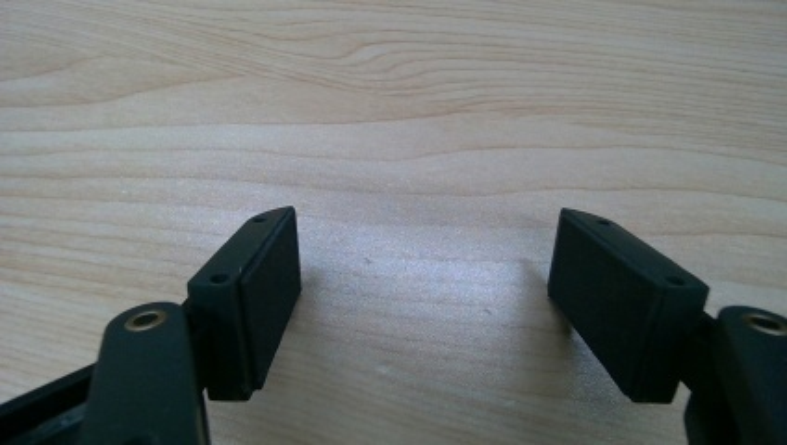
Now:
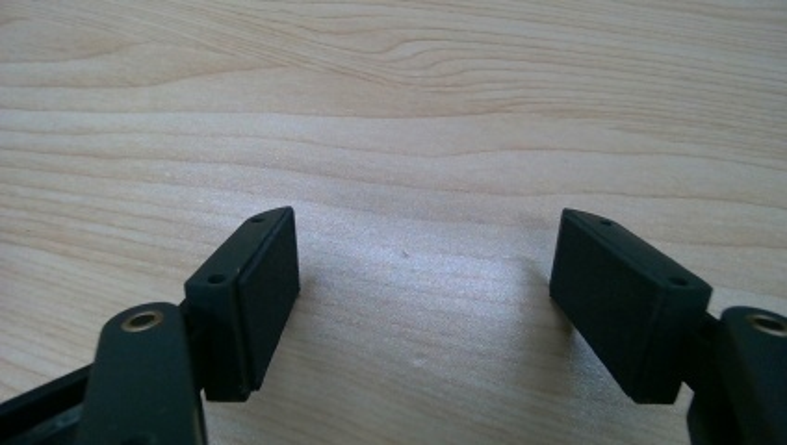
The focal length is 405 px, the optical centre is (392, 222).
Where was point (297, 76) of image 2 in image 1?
[256, 85]
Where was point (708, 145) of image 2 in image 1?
[665, 135]
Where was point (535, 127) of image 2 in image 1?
[496, 125]
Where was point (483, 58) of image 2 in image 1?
[443, 58]
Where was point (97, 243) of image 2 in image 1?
[51, 267]
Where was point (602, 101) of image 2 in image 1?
[561, 96]
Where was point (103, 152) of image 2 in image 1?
[55, 173]
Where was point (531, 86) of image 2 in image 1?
[491, 84]
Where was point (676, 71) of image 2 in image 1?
[633, 63]
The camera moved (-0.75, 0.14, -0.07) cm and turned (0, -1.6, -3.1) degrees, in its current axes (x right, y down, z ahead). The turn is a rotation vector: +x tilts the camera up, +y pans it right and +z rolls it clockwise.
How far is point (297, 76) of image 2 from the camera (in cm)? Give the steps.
Same point in image 1: (256, 85)
Lens distortion: small
Without the rotation = (256, 85) rotated by (0, 1.6, 3.1) degrees = (276, 79)
Parallax in x = 276 - 297 = -21 px
Pixels from centre = 276 - 392 = -116 px
Depth = (focal length × move right - pixels from centre × move ahead) / parallax = (405 × (-0.75) - (-116) × (-0.07)) / (-21) = (-303.75 - 8.12) / (-21) = -311.87 / (-21) = 14.9 cm
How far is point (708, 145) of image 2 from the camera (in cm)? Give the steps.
Same point in image 1: (665, 135)
Lens distortion: small
Without the rotation = (665, 135) rotated by (0, 1.6, 3.1) degrees = (686, 149)
Parallax in x = 686 - 708 = -22 px
Pixels from centre = 686 - 392 = 294 px
Depth = (focal length × move right - pixels from centre × move ahead) / parallax = (405 × (-0.75) - 294 × (-0.07)) / (-22) = (-303.75 - (-20.58)) / (-22) = -283.17 / (-22) = 12.9 cm
